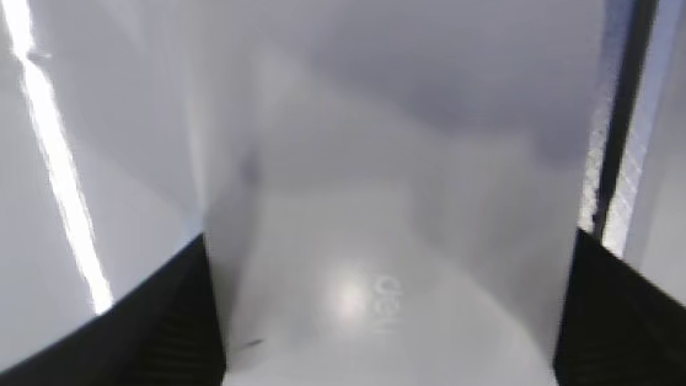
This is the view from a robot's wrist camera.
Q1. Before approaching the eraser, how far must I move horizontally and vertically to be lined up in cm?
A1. 0.1 cm right / 3.4 cm up

